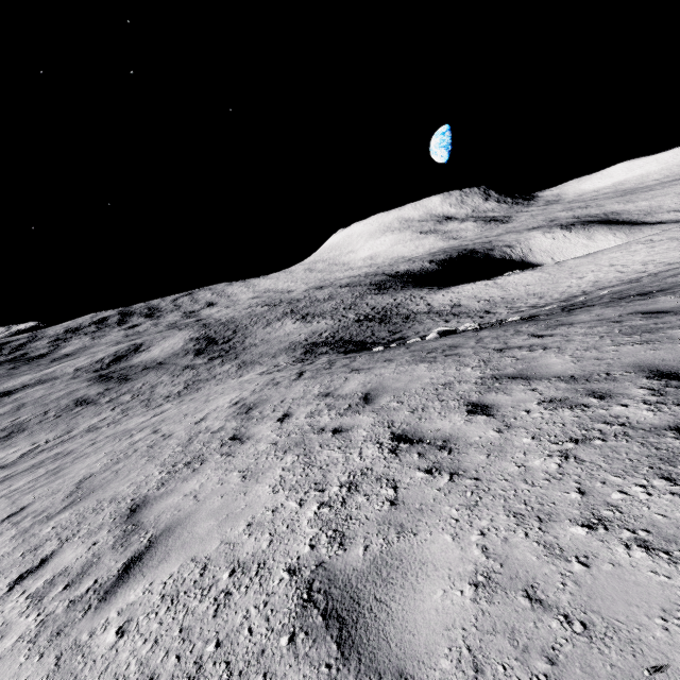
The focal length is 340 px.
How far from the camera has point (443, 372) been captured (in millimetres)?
6543

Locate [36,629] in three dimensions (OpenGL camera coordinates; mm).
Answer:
(-2614, -2495, -2930)

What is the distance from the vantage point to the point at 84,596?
3.16 m

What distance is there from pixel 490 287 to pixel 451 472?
173 ft

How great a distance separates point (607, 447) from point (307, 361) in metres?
25.1

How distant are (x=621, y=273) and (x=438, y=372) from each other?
3482 cm

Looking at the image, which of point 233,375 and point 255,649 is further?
point 233,375

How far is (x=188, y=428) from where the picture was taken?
30.9ft

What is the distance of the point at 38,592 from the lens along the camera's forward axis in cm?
355

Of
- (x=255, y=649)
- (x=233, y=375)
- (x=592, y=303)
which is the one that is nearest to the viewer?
(x=255, y=649)

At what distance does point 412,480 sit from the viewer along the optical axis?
3109 millimetres

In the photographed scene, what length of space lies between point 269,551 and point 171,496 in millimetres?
2815

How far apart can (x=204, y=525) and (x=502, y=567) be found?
9.95 ft

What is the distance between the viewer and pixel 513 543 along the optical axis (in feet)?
6.82

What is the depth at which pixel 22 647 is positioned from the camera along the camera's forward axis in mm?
2760

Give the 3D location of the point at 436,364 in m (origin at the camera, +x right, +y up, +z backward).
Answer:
(2.08, -0.54, -7.34)

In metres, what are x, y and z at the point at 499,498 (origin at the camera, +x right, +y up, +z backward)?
(1.18, -1.17, -2.51)

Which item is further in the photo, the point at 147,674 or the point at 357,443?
the point at 357,443

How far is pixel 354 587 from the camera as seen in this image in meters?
2.15

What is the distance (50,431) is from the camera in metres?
27.9

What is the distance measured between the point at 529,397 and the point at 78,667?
4744 millimetres

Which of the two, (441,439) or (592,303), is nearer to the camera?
(441,439)

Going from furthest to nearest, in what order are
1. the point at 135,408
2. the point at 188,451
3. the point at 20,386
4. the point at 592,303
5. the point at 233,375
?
the point at 20,386, the point at 233,375, the point at 135,408, the point at 592,303, the point at 188,451
